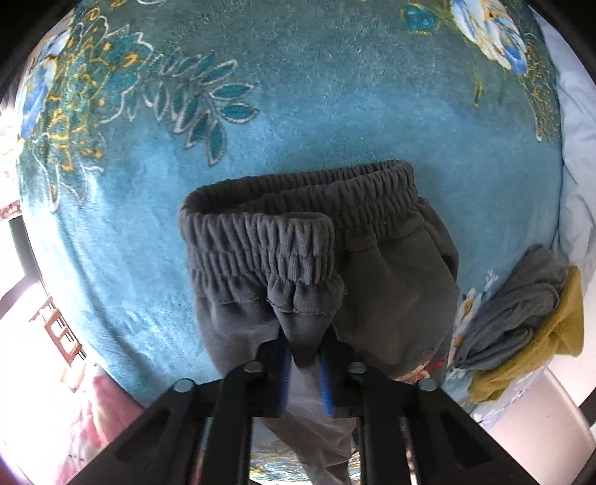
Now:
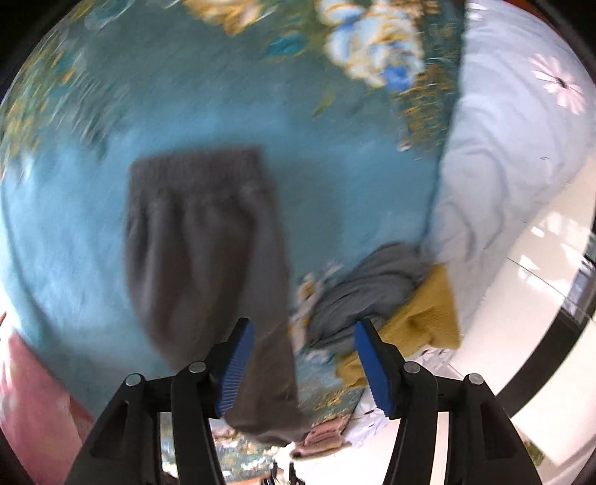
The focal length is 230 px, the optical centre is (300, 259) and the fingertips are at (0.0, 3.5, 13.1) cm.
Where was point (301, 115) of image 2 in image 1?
[465, 99]
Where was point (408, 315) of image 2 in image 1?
[554, 325]
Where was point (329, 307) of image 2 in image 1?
[487, 324]
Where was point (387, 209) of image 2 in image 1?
[535, 208]
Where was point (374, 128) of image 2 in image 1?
[520, 116]
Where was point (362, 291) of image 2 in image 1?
[521, 304]
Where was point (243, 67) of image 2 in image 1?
[393, 37]
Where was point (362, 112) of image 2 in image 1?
[507, 98]
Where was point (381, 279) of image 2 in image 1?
[537, 288]
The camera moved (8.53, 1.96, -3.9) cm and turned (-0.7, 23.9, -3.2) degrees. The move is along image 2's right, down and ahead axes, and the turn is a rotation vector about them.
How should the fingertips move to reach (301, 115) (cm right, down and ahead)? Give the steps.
In image 1: (465, 99)
Lens distortion: too large to triangulate
Depth by eye ≈ 20.5 cm
Right of the camera ≈ 0.1 cm
Down from the camera ≈ -15.0 cm
From the fingertips = (right, down, depth) - fingertips = (0.1, -15.0, 20.5) - (0.0, 3.5, 13.1) = (0.1, -18.5, 7.4) cm
Would the fingertips close on that exact spot? no
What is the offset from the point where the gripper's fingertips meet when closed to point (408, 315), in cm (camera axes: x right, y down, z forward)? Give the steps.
In image 1: (554, 325)
Lens distortion: too large to triangulate
Depth by eye ≈ 32.1 cm
Right of the camera ≈ 16.7 cm
Down from the camera ≈ 8.7 cm
From the fingertips = (right, down, depth) - fingertips = (16.7, 8.7, 32.1) - (0.0, 3.5, 13.1) = (16.7, 5.2, 19.0) cm
Would the fingertips close on that exact spot? no
